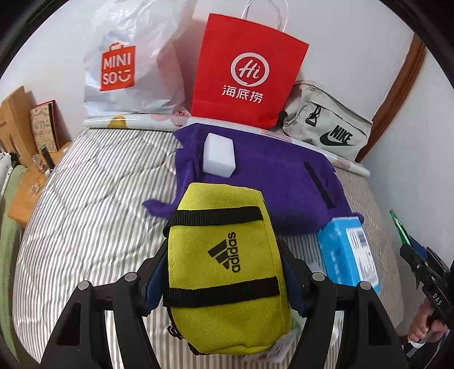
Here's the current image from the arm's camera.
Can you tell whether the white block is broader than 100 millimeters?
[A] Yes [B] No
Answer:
[B] No
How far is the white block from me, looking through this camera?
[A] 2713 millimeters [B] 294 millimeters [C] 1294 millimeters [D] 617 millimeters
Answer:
[B] 294 millimeters
